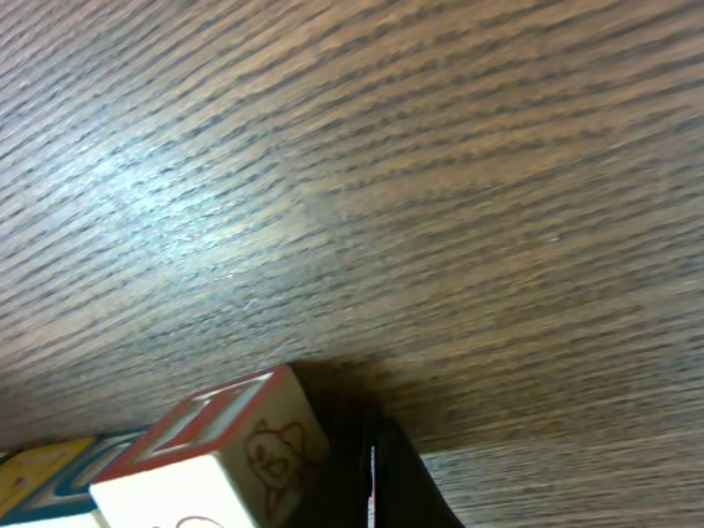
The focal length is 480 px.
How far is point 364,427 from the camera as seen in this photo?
0.285ft

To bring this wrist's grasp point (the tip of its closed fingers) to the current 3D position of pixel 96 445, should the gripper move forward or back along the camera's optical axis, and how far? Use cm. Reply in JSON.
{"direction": "forward", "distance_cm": 2.1}

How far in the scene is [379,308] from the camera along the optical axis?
9.1 centimetres

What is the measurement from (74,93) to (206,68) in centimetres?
3.0

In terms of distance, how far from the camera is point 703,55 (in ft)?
0.217

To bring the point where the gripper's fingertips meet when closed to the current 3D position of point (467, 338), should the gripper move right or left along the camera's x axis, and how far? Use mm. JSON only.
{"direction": "right", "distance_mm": 18}

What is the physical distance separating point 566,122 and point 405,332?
1.82 inches

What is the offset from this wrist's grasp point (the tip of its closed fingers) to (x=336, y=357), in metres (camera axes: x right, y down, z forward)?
(-0.007, -0.016, 0.002)

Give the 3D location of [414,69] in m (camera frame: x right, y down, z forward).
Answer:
(0.010, -0.032, 0.078)

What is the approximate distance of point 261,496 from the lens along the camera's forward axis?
0.078 m

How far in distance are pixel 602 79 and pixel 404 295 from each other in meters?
0.048

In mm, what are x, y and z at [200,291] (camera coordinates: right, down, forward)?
(-32, 6, 101)

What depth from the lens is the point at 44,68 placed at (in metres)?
0.097

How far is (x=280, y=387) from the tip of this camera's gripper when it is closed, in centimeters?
2.1

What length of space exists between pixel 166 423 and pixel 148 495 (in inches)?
0.82

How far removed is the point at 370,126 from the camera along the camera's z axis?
3.25 inches

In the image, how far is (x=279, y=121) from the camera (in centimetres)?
8.7

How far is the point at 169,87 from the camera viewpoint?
9.1 cm

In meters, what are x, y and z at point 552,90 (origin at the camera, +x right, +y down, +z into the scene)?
(0.031, -0.027, 0.073)

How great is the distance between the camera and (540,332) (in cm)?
8.4

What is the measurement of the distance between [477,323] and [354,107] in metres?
0.044

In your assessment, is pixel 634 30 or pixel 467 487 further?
pixel 467 487

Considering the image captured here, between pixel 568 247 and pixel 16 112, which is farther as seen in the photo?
pixel 16 112

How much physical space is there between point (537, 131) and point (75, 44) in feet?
0.290
